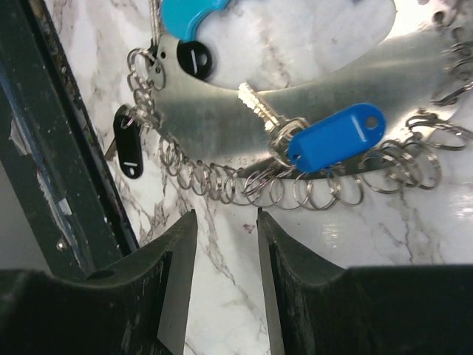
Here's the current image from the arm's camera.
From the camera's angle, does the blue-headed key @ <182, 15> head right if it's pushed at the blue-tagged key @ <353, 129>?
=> Yes
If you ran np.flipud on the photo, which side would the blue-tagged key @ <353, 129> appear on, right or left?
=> Right
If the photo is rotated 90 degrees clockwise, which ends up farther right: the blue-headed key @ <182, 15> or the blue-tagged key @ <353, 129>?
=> The blue-headed key
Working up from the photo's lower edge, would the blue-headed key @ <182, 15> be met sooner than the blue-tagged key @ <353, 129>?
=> No
